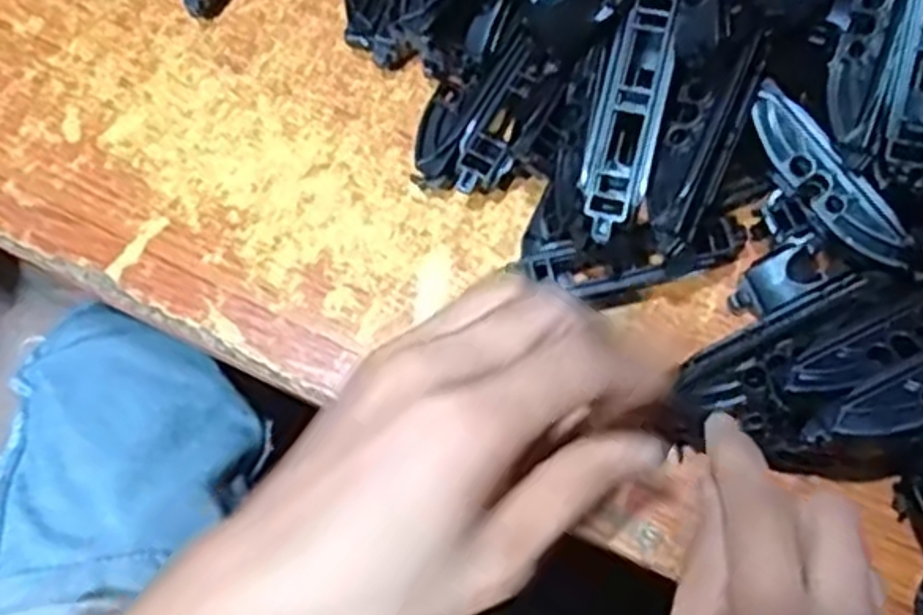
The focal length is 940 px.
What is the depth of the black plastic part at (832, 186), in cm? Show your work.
Endpoints: (754, 99), (905, 269)
Real span ≈ 7.3 cm
Apparent span = √((905 − 754)² + (269 − 99)²) = 227 px
Depth = focal length × real span / apparent span = 940 × 7.3 / 227 = 30.2 cm
